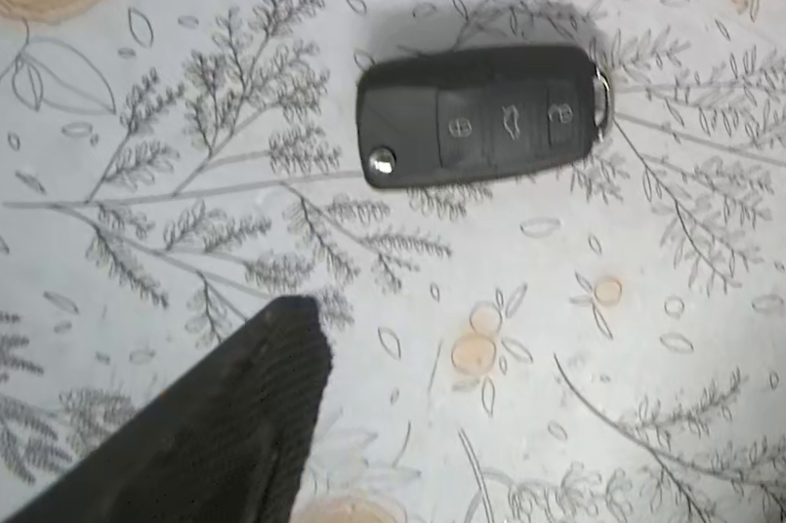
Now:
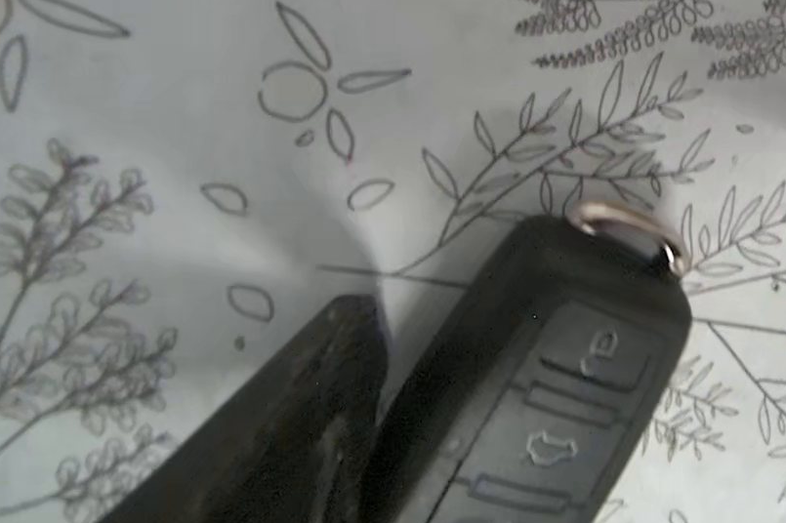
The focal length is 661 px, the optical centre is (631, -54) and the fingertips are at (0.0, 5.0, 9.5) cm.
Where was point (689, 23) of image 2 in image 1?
out of view
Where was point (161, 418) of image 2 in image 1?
[318, 118]
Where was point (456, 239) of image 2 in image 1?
[466, 41]
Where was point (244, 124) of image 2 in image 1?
out of view
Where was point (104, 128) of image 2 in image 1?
out of view
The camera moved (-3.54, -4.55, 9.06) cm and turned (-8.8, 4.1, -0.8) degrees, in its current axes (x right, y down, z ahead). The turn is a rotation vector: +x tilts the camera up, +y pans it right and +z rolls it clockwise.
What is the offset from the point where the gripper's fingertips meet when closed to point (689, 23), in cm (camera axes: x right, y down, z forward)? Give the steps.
In image 1: out of view, so can't triangulate
Estimated depth: about 10.5 cm
Right of the camera = (x - centre x) * depth / focal length = (689 - 631) * 10.5 / 661 = 0.9 cm
Down from the camera = (y - centre y) * depth / focal length = (23 - (-54)) * 10.5 / 661 = 1.2 cm
Offset = (right, down, depth) - fingertips = (0.9, 1.2, 10.5) - (0.0, 5.0, 9.5) = (0.9, -3.8, 1.0) cm
Between the fingers? no
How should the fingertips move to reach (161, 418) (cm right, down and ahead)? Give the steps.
In image 1: (318, 118)
Lens distortion: small
Corrected for the turn = (318, 118) rotated by (8.8, -4.1, 0.8) degrees = (266, 13)
Parallax in y = 13 - 418 = -405 px
Pixels from centre = 13 - (-54) = 67 px
Depth = (focal length * move down - pixels from centre * move ahead) / parallax = (661 * (-4.55) - 67 * 9.06) / (-405) = (-3007.55 - 607.02) / (-405) = -3614.57 / (-405) = 8.9 cm
Right of the camera: about -6.4 cm
Down from the camera: about 6.0 cm
Offset = (right, down, depth) - fingertips = (-6.4, 6.0, 8.9) - (0.0, 5.0, 9.5) = (-6.4, 1.0, -0.6) cm
Between the fingers? no
